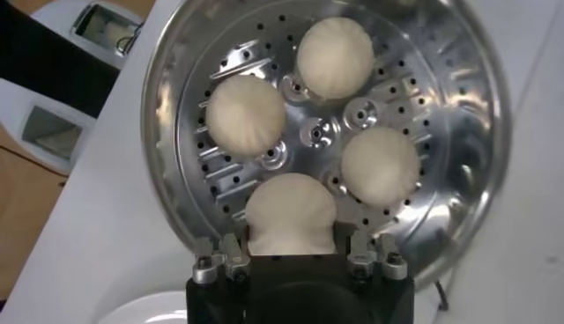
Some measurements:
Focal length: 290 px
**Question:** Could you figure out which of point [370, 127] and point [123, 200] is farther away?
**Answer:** The more distant is point [123, 200].

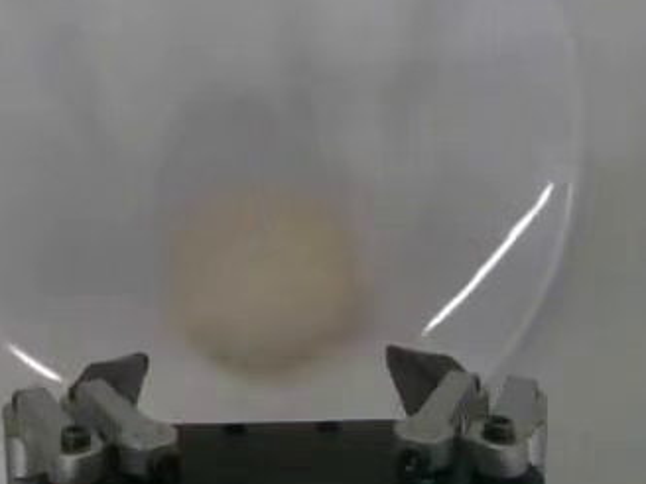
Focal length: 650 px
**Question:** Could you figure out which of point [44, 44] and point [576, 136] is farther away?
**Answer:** The more distant is point [576, 136].

